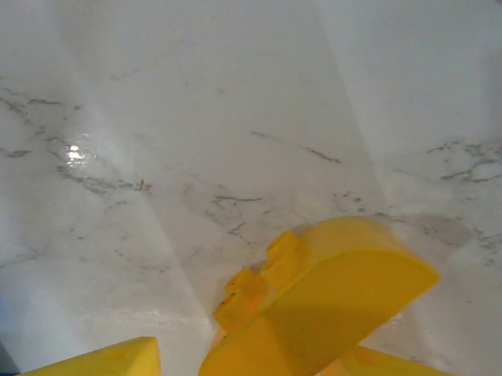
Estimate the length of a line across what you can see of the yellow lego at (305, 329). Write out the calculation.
Physical size ≈ 2.7 cm
Edge pixels: (260, 271), (331, 363)
Size in pixels = √((331 - 260)² + (363 - 271)²) = 116 px
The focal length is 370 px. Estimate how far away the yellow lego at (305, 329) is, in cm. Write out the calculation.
Distance from the camera = focal length · physical size / size in pixels = 370 · 2.7 / 116 = 8.6 cm
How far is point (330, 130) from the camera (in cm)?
9.9
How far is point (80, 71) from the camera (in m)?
0.104
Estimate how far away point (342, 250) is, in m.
0.078
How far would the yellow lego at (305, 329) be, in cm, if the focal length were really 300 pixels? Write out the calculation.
Distance from the camera = focal length · physical size / size in pixels = 300 · 2.7 / 116 = 7.0 cm
